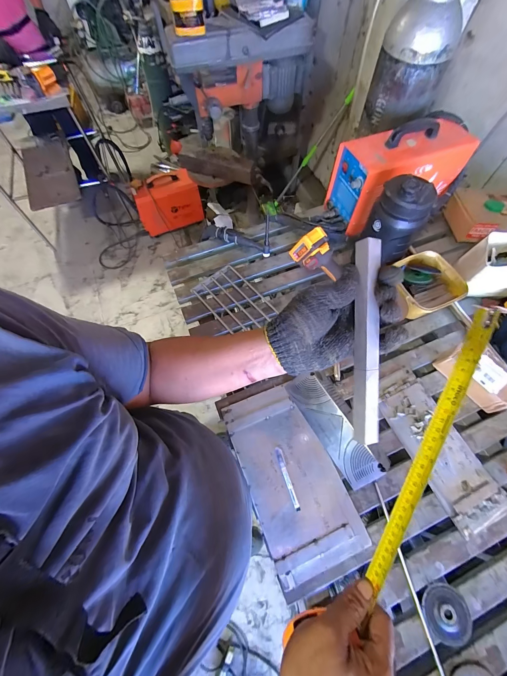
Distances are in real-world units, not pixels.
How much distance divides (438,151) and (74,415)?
102.2 centimetres

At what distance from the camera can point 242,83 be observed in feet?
3.948

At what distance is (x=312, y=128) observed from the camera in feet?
6.414

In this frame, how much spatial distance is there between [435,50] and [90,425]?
119.7 centimetres

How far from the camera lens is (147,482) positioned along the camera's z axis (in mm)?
317

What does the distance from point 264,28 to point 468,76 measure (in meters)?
0.768

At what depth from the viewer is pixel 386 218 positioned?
27.05 inches

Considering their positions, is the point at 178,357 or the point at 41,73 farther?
the point at 41,73

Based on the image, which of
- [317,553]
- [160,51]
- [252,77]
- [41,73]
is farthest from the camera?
[160,51]

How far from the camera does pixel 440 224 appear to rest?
3.041 feet

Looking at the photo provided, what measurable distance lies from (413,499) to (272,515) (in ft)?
1.339

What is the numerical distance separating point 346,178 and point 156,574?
38.91 inches

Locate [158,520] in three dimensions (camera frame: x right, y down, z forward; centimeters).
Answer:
(-10.5, 20.2, 30.4)

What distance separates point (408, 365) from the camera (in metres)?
0.741

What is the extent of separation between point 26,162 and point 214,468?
8.153ft

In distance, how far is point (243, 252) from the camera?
0.929 m

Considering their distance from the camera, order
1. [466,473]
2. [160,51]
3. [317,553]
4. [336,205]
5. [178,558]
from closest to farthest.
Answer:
1. [178,558]
2. [317,553]
3. [466,473]
4. [336,205]
5. [160,51]

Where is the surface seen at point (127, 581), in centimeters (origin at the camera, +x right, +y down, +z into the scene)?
(-11.9, 23.0, 25.9)

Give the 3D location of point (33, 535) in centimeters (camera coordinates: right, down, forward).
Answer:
(-15.3, 13.7, 19.1)

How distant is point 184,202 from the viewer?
6.236 ft

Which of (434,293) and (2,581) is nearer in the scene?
(2,581)

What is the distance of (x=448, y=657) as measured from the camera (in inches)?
19.64
